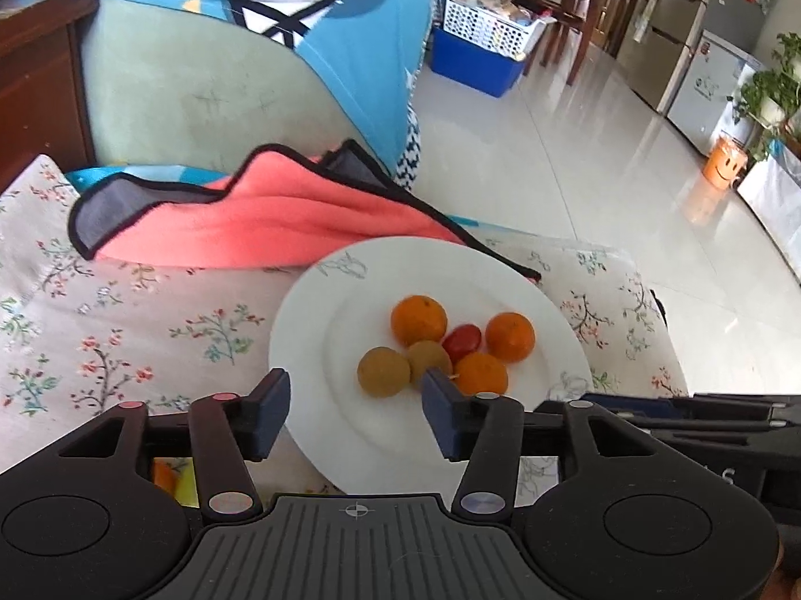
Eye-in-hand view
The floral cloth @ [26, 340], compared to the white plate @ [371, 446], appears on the left side in the image.
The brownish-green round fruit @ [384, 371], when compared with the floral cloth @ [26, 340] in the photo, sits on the right.
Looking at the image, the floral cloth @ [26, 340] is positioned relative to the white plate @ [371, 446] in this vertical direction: up.
